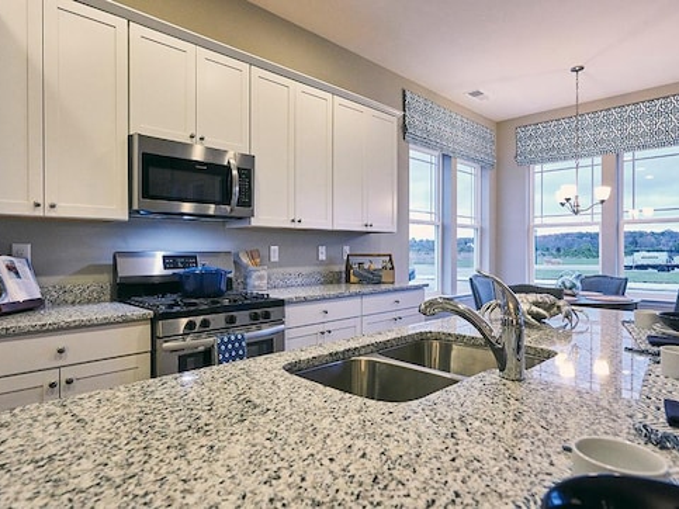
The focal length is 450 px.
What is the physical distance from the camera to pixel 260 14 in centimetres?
327

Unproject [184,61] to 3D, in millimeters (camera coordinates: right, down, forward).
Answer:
(-909, -1135, 2589)

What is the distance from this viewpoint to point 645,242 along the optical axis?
4.97 metres

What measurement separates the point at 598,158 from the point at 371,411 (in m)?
5.45

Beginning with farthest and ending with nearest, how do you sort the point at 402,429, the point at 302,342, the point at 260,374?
the point at 302,342 → the point at 260,374 → the point at 402,429

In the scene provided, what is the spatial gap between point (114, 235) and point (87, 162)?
20.1 inches

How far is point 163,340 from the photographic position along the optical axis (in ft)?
6.98

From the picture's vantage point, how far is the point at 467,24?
11.3 ft

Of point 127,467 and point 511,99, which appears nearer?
point 127,467

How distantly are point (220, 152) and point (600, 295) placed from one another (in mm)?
3530

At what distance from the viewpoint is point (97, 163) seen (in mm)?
2277

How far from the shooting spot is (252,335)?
2499mm

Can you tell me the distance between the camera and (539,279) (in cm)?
577

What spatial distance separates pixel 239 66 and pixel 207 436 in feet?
8.66

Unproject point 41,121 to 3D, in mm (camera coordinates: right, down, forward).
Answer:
(-1422, -634, 2085)

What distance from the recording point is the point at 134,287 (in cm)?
263

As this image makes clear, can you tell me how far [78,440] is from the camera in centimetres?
73

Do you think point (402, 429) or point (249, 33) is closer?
point (402, 429)

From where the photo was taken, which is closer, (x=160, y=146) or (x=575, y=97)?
(x=160, y=146)

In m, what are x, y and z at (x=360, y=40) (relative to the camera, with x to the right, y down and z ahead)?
(0.17, -1.79, 3.72)

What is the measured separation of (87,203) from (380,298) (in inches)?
83.8

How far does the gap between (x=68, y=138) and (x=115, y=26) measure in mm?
668

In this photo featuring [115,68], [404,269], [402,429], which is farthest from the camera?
[404,269]
